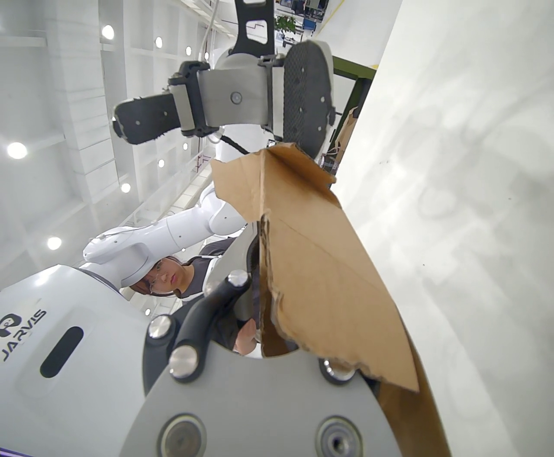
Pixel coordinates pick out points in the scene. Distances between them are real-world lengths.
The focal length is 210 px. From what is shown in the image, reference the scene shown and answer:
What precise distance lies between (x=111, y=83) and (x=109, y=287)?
5.499 meters

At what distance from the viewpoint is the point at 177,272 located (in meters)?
0.820

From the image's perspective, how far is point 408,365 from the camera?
6.5cm

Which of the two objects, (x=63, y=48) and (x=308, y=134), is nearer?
(x=308, y=134)

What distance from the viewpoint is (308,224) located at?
90 mm

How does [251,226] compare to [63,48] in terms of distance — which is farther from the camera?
[63,48]

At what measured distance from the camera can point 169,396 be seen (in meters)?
0.052

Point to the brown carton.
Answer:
(321, 277)

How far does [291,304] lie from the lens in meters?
0.061

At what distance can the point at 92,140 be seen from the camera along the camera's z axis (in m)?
3.866

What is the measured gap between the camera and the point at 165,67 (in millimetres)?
5043

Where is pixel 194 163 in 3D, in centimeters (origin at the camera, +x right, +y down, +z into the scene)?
(-266.0, -185.5, 702.3)

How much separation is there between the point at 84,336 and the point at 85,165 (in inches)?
198.67

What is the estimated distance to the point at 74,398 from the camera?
23.5 centimetres

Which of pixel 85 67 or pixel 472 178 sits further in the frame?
pixel 85 67

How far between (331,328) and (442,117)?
33.2cm

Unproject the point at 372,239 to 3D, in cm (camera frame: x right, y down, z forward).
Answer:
(18.4, 3.9, 36.8)

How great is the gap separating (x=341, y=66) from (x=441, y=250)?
78.3cm
